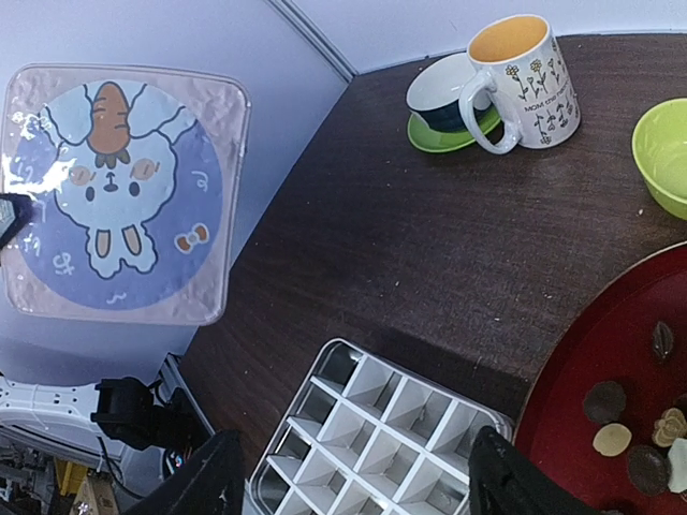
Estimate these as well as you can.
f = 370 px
### What's the camera depth reading for the surface at (264, 135)? Give it in inches. Tell me briefly.
The surface at (264, 135) sits 27.4 in from the camera.

### How much extra distance from the camera does the surface at (437, 113) have compared with the surface at (609, 192)? Give it in inches. Use a full sentence.
In this image, the surface at (437, 113) is behind the surface at (609, 192) by roughly 4.5 in.

### What's the z-distance of the surface at (217, 442) from the camera? Give it in inches. Use a full sentence.
Along the camera's viewing axis, the surface at (217, 442) is 3.2 in out.

### Which of these two is further from the camera: the surface at (47, 355), the surface at (611, 113)? Use a full sentence.
In terms of distance to the camera, between the surface at (47, 355) and the surface at (611, 113) the larger belongs to the surface at (47, 355).

### Camera-to-surface at (118, 451) range? Give it in inches. Use a full sentence.
From the viewpoint of this photo, the surface at (118, 451) is 23.0 in away.

